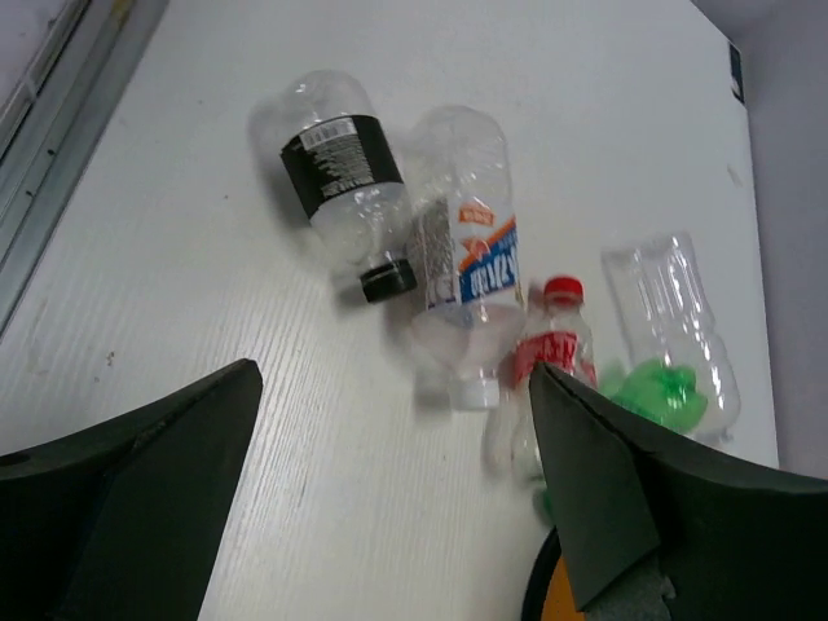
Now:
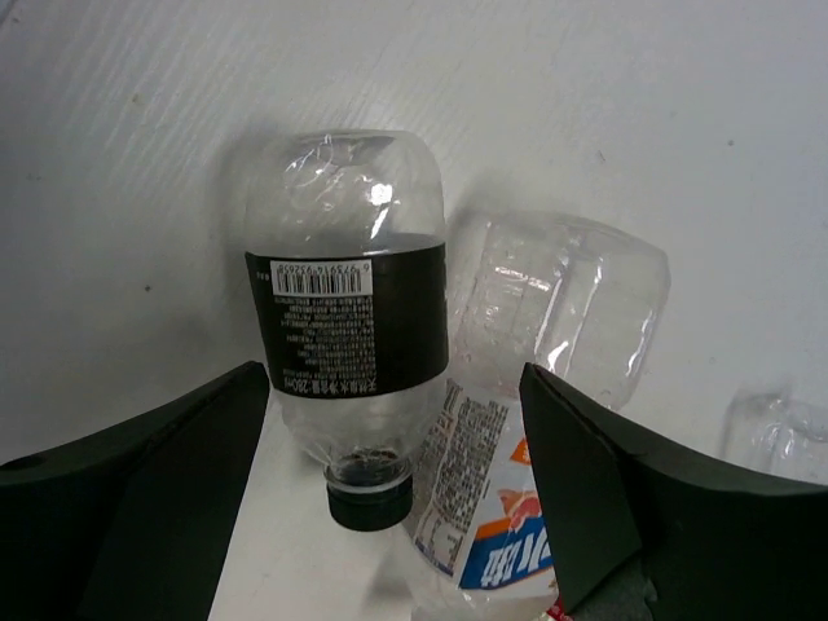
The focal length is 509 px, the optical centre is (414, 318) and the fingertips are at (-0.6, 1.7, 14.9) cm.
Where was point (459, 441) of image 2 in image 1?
[429, 236]
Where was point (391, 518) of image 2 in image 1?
[406, 284]
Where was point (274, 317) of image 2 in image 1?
[309, 164]
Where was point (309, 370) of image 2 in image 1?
[336, 179]
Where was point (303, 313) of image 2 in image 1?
[324, 151]
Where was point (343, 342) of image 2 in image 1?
[349, 158]
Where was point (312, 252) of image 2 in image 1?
[320, 121]
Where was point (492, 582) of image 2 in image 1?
[479, 291]
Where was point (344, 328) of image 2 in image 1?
[348, 151]
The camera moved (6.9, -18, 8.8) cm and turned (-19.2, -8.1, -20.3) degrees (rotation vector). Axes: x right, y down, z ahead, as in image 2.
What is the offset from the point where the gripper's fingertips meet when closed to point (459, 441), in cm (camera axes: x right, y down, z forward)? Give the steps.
Same point in image 1: (429, 236)
Lens distortion: small
Corrected for the turn = (429, 236) rotated by (19.2, 8.1, 20.3) degrees = (572, 70)
Shift in y = 70 - 441 = -371 px
Pixels from centre = 70 - 318 = -248 px
Depth = (focal length * move down - pixels from centre * move ahead) / shift = (509 * (-18) - (-248) * 8.8) / (-371) = (-9162 - (-2182.4)) / (-371) = -6979.6 / (-371) = 18.8 cm
Right of the camera = (x - centre x) * depth / focal length = (459 - 414) * 18.8 / 509 = 1.7 cm
Down from the camera = (y - centre y) * depth / focal length = (441 - 318) * 18.8 / 509 = 4.5 cm
Offset = (right, down, depth) - fingertips = (1.7, 4.5, 18.8) - (-0.6, 1.7, 14.9) = (2.3, 2.8, 3.9) cm
Would the fingertips close on that exact spot? no
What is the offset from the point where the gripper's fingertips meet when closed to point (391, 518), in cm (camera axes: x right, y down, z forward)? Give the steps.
Same point in image 1: (406, 284)
Lens distortion: small
Corrected for the turn = (406, 284) rotated by (19.2, 8.1, 20.3) degrees = (525, 117)
Shift in y = 117 - 518 = -401 px
Pixels from centre = 117 - 318 = -201 px
Depth = (focal length * move down - pixels from centre * move ahead) / shift = (509 * (-18) - (-201) * 8.8) / (-401) = (-9162 - (-1768.8)) / (-401) = -7393.2 / (-401) = 18.4 cm
Right of the camera = (x - centre x) * depth / focal length = (391 - 414) * 18.4 / 509 = -0.8 cm
Down from the camera = (y - centre y) * depth / focal length = (518 - 318) * 18.4 / 509 = 7.2 cm
Offset = (right, down, depth) - fingertips = (-0.8, 7.2, 18.4) - (-0.6, 1.7, 14.9) = (-0.2, 5.5, 3.5) cm
Would the fingertips close on that exact spot? no
